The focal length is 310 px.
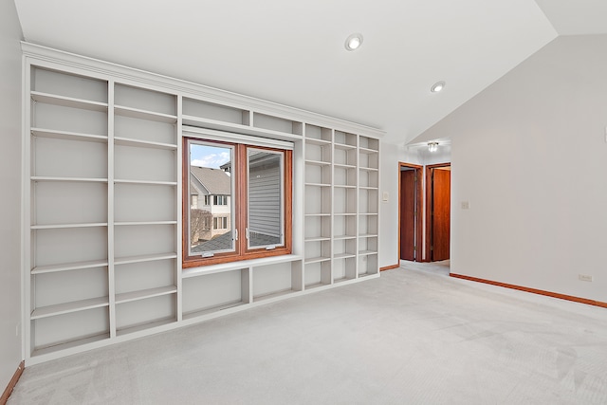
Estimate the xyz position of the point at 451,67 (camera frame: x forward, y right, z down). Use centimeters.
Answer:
(392, 189, -172)

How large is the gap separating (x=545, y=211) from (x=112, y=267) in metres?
5.11

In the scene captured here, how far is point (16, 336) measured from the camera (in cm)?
215

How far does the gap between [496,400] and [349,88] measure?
3.35 metres

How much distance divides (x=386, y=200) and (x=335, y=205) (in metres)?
1.29

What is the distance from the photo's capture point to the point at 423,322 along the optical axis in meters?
3.17

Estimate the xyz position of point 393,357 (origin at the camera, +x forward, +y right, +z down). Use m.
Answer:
(2.46, 0.72, 1.24)

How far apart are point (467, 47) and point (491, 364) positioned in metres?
3.34

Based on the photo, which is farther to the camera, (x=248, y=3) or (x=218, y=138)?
(x=218, y=138)

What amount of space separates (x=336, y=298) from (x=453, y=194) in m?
2.73

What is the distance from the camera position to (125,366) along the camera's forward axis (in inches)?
91.7

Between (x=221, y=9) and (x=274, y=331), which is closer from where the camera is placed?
(x=221, y=9)

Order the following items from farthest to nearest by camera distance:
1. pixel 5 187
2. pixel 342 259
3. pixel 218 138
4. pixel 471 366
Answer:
pixel 342 259 > pixel 218 138 > pixel 471 366 > pixel 5 187

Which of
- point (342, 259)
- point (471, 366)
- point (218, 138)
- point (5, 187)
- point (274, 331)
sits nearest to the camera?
point (5, 187)

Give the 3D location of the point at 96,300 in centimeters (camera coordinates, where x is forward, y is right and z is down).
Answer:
(271, -183, 86)

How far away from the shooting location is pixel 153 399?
6.37 feet

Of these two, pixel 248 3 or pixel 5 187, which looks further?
pixel 248 3

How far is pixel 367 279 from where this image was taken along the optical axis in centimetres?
491

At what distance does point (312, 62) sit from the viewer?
3.26 meters

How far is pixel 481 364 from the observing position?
233 centimetres

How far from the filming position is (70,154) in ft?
8.76

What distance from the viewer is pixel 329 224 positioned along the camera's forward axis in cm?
445

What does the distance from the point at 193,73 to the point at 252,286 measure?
2.48 meters
